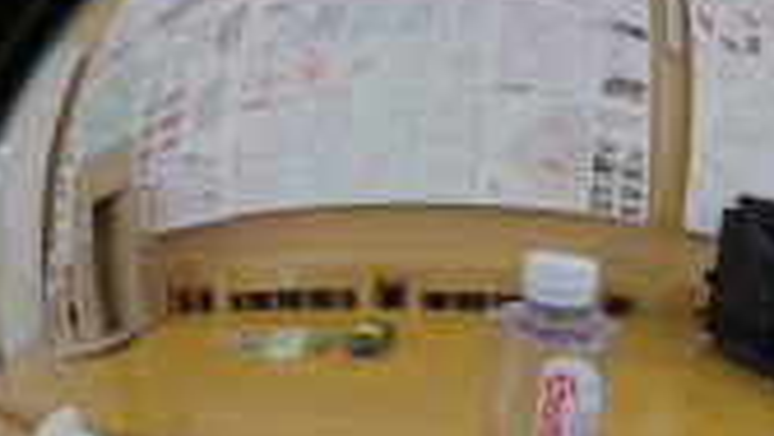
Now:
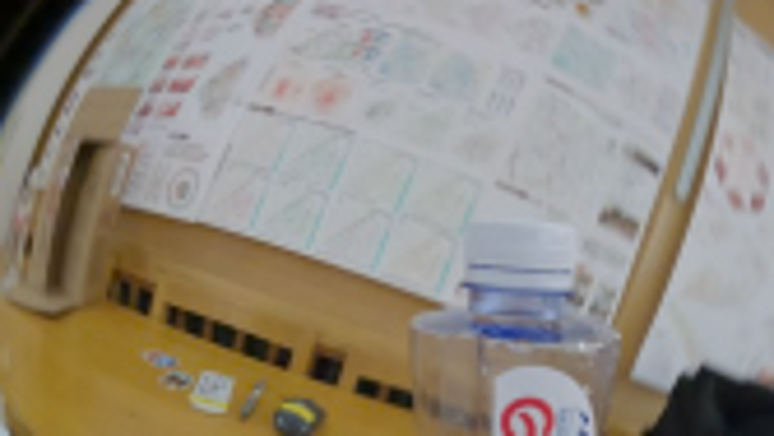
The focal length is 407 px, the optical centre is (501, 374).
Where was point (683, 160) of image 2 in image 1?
[665, 20]
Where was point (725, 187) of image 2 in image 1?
[716, 36]
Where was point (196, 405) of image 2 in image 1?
[273, 356]
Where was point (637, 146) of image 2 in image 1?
[615, 18]
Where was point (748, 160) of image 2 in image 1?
[730, 8]
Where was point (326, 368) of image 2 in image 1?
[395, 295]
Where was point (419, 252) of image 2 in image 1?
[444, 167]
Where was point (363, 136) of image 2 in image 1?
[357, 89]
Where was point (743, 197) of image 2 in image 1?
[738, 42]
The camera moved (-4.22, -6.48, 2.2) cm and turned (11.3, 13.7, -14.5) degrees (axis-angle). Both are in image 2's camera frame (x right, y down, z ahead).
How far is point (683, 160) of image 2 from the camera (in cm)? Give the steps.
Same point in image 1: (665, 20)
Lens distortion: too large to triangulate
Depth by eye ~ 73.8 cm
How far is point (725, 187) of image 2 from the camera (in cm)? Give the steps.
Same point in image 1: (716, 36)
Lens distortion: too large to triangulate
Depth by eye ~ 78.1 cm
